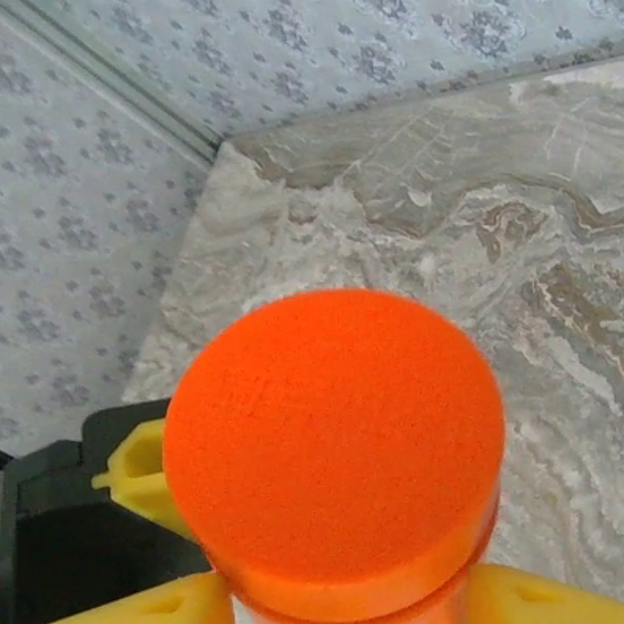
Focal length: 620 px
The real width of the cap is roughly 46mm.
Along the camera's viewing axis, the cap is 85mm out.
